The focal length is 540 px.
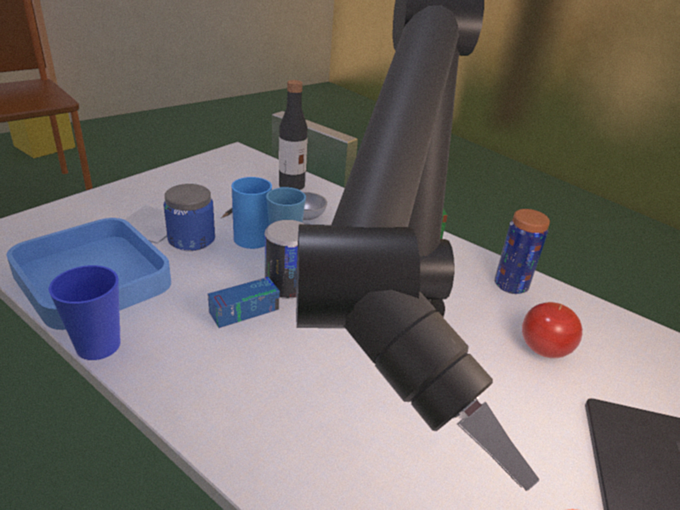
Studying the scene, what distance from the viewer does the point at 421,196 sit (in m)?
0.746

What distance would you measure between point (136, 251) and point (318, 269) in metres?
0.625

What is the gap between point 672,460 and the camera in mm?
656

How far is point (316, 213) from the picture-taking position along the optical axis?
107.2cm

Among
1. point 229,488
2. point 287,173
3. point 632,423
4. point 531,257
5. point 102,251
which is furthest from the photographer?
point 287,173

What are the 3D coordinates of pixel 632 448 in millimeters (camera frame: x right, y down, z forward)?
(360, 238, 666)

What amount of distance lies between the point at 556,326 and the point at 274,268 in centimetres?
42.4

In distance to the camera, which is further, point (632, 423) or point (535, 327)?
point (535, 327)

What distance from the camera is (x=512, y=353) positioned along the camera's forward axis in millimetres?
812

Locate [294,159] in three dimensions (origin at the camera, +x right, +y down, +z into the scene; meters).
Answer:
(-0.097, -0.205, 1.161)

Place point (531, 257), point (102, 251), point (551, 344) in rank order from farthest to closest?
1. point (102, 251)
2. point (531, 257)
3. point (551, 344)

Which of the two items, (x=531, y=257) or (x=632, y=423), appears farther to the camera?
(x=531, y=257)

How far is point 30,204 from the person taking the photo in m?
2.414

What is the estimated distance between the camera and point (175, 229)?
0.947m

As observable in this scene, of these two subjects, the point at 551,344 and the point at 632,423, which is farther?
the point at 551,344

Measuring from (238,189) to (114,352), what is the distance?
1.217ft

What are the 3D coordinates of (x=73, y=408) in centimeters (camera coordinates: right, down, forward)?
(-74.2, 42.7, 150.9)

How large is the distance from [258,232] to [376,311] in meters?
0.580

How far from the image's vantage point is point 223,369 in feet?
2.433

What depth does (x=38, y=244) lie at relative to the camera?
0.905m

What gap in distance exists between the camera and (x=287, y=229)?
851 millimetres

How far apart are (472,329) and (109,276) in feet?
1.773

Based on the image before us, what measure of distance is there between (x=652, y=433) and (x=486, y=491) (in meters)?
0.246
